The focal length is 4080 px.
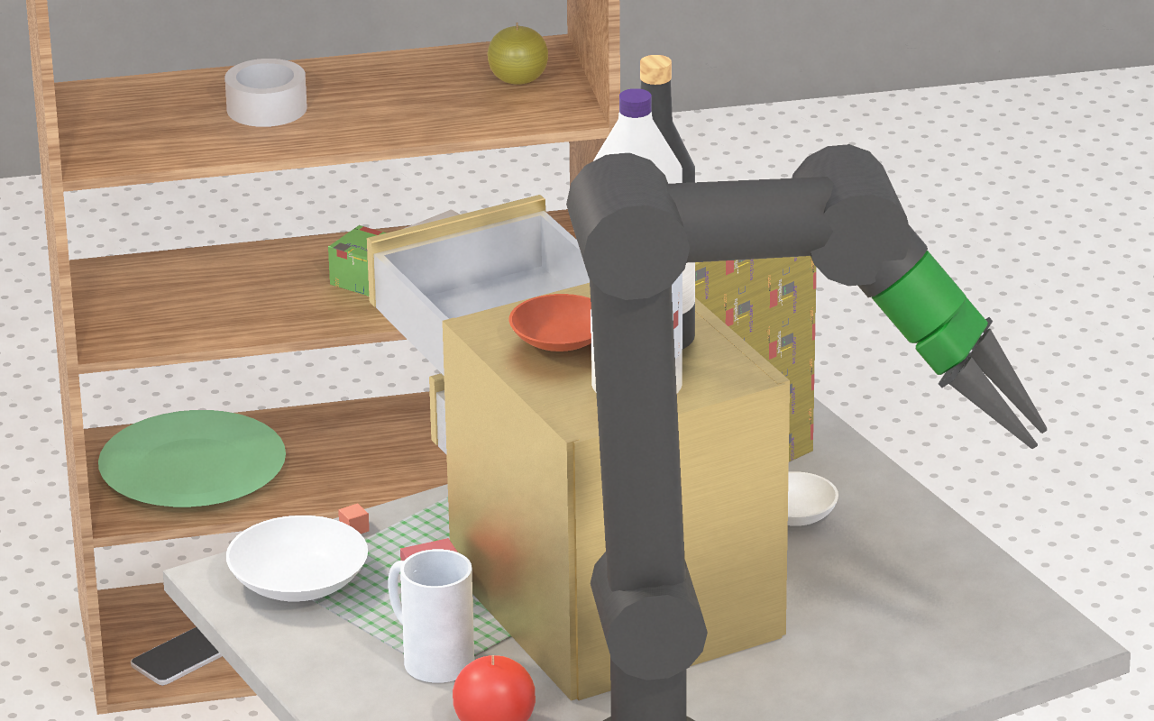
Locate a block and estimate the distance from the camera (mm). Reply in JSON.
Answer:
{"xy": [355, 517], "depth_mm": 4284}

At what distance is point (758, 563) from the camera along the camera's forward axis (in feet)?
13.299

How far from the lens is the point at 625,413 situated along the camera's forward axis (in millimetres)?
3678

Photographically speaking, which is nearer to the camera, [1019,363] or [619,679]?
[619,679]

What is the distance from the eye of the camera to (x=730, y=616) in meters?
4.068

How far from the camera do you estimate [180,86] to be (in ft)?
17.826

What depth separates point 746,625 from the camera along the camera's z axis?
4.083 m

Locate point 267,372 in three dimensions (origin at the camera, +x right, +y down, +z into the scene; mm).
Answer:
(-486, 19, 6413)

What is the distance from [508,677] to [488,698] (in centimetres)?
2.9

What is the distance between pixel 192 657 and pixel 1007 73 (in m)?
2.259

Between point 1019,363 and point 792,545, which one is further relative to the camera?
point 1019,363

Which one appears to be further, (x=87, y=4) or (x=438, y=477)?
(x=87, y=4)

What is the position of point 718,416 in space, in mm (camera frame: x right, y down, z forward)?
(137, 54, 3944)

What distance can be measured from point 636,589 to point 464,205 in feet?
10.392

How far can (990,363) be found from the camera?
3.794 metres

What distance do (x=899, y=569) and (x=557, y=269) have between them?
0.485m

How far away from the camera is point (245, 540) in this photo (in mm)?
4232

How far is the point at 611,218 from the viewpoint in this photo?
3555 millimetres
